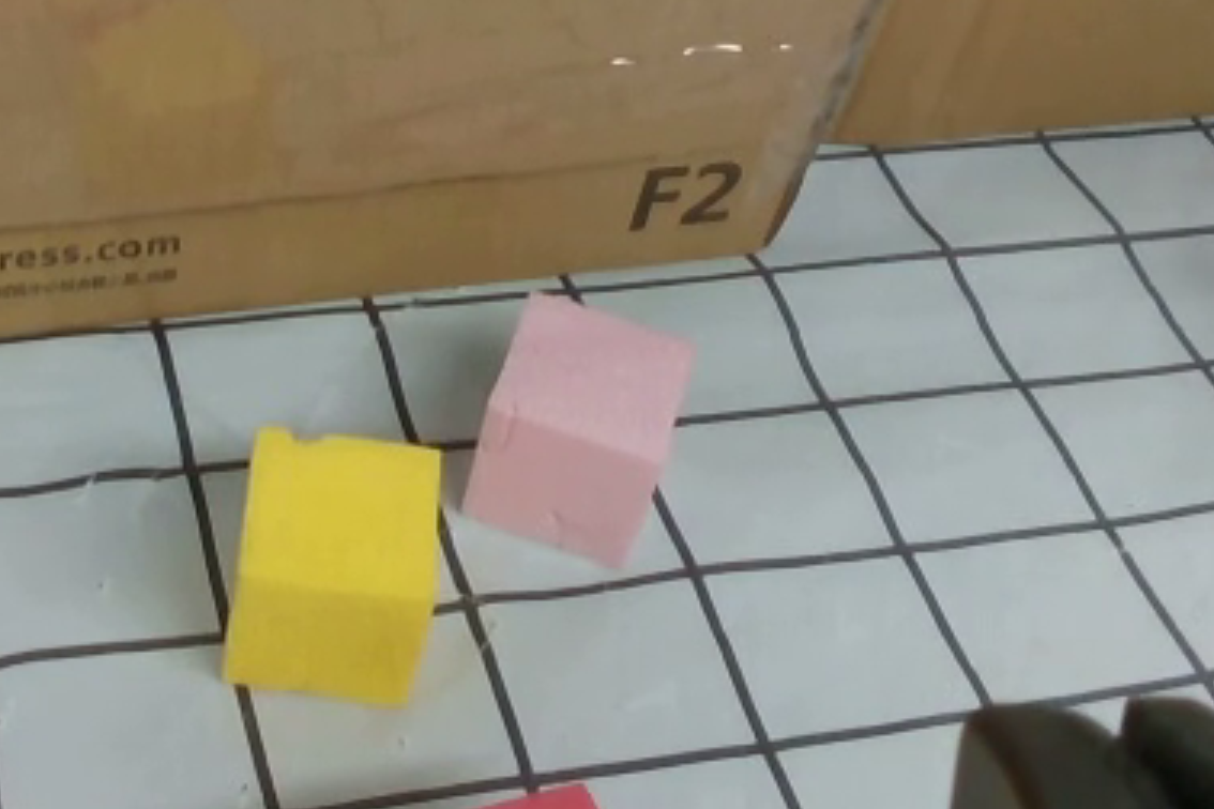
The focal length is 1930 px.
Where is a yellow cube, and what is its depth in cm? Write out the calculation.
Location: (332, 617)
Edge pixels: (321, 692), (354, 441)
Size in the image = √((354 - 321)² + (692 - 441)²) = 253 px
True size ≈ 5.0 cm
Distance from the camera = focal length × true size / size in the image = 1930 × 5.0 / 253 = 38.1 cm
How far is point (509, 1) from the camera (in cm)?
39.0
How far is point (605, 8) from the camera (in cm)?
39.9
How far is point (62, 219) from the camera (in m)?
0.407
